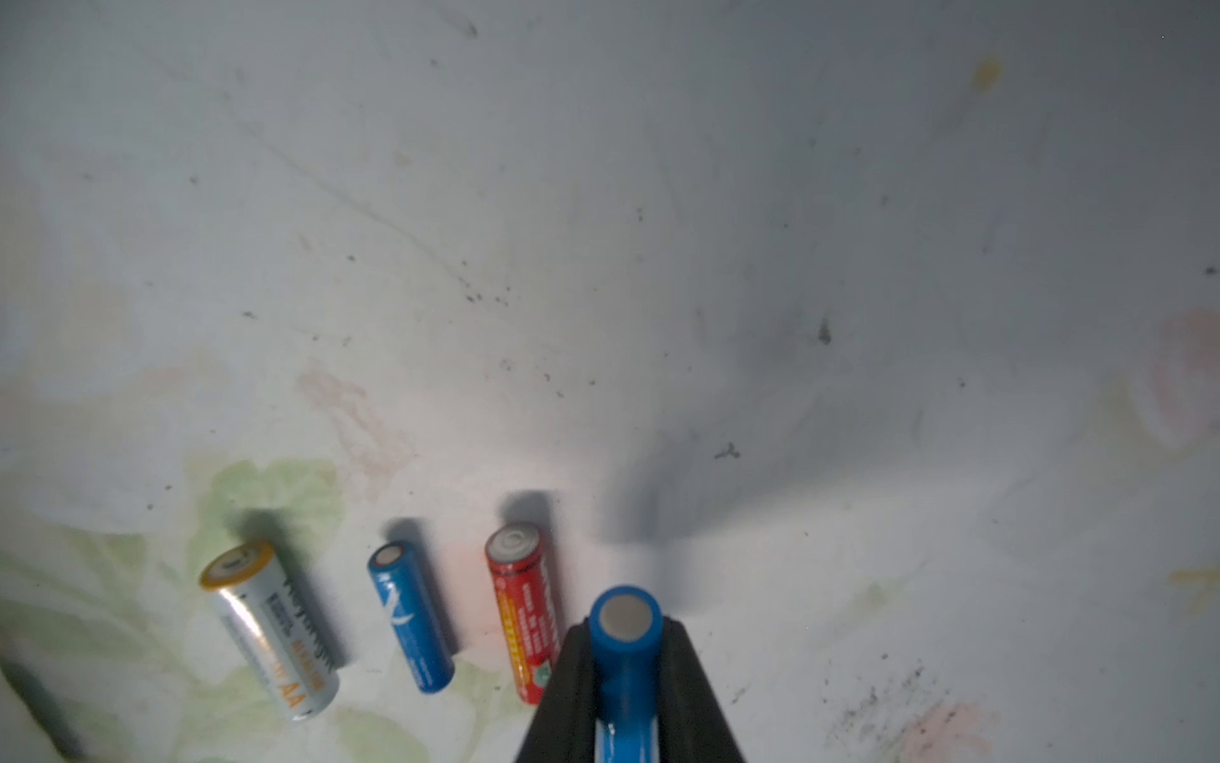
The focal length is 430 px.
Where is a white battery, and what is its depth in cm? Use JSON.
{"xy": [256, 599], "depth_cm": 10.3}
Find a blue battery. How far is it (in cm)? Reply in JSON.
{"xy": [396, 576], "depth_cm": 10.4}
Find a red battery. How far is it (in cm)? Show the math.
Location: (515, 549)
Edge pixels: (501, 618), (553, 607)
Size in pixels = √((553 − 501)² + (618 − 607)²) = 53 px
Actual size ≈ 1.3 cm
Distance from the camera = focal length × actual size / size in pixels = 430 × 1.3 / 53 = 10.5 cm
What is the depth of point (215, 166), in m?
0.077
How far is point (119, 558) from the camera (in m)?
0.112
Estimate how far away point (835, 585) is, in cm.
11.9
